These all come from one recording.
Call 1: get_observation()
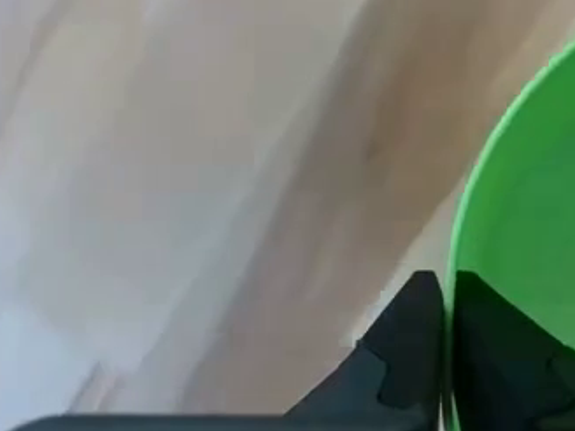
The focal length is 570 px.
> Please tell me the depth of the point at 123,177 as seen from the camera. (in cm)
Roughly 17.6 centimetres.
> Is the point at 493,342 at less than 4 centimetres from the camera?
No.
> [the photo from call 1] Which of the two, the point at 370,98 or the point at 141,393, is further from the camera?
The point at 141,393.
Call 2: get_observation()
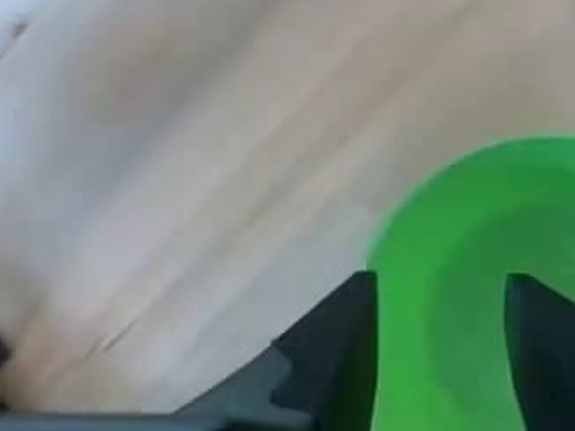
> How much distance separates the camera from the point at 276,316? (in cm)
Roughly 24.3 centimetres.
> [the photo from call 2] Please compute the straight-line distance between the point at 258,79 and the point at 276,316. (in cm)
Roughly 10.1 centimetres.
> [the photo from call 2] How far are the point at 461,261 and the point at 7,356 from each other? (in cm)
Roughly 20.7 centimetres.
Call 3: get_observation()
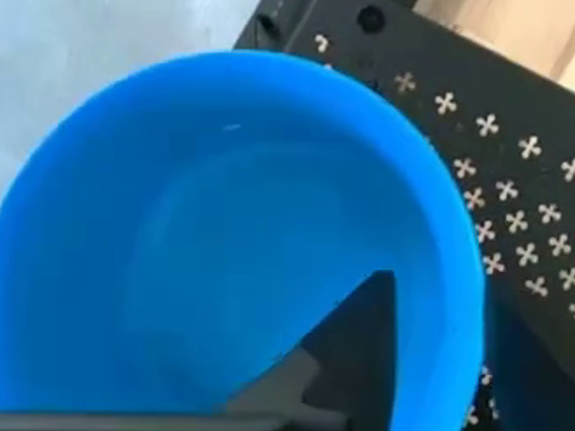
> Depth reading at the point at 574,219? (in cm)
Roughly 17.6 centimetres.
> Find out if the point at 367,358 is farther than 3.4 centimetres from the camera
Yes.
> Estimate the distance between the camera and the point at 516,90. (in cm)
Roughly 18.3 centimetres.
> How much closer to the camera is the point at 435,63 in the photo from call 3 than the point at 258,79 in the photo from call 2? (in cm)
6.0 centimetres.
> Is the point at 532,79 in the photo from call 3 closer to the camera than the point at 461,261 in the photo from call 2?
Yes.
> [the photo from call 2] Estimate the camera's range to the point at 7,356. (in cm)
Roughly 28.3 centimetres.
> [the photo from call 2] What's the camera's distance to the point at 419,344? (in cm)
Roughly 21.9 centimetres.
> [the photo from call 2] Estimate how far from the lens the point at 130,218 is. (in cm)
Roughly 26.8 centimetres.
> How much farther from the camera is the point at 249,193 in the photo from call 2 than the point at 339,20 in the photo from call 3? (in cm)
4.9 centimetres.
